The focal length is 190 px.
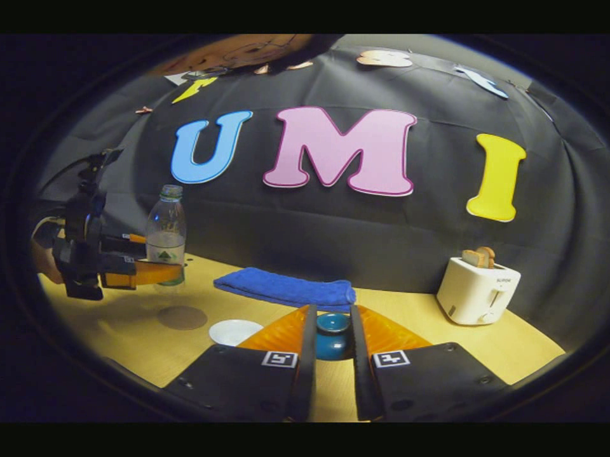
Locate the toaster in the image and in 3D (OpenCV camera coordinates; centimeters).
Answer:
[477,291], at (31.6, 12.6, 22.3)

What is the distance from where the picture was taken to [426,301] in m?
0.390

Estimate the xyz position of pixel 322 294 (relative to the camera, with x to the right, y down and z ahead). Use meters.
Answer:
(0.038, 0.173, 0.425)

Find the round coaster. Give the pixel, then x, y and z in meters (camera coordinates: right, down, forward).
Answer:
(181,317), at (-0.241, 0.174, 0.255)

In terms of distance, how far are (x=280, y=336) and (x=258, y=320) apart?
0.857ft

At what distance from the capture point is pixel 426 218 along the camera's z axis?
0.397 m

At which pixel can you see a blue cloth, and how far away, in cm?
(286, 287), 45.8 cm

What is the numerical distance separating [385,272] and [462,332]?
28.1 centimetres

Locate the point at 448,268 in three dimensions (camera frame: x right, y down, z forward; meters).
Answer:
(0.367, 0.110, 0.383)

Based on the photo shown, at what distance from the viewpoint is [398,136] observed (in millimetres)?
375

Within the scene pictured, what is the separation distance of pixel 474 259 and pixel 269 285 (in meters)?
0.488

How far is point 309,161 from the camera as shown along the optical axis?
446 millimetres

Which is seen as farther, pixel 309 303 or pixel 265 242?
pixel 265 242

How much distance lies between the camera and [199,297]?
1.180ft

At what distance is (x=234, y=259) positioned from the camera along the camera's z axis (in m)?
0.583

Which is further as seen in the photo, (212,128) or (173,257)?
(212,128)

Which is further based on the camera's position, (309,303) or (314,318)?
(309,303)

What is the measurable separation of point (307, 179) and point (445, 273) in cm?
45.2

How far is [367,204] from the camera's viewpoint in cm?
43.3

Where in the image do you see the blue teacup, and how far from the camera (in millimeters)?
(332, 333), 105 millimeters

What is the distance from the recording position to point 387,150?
390 mm
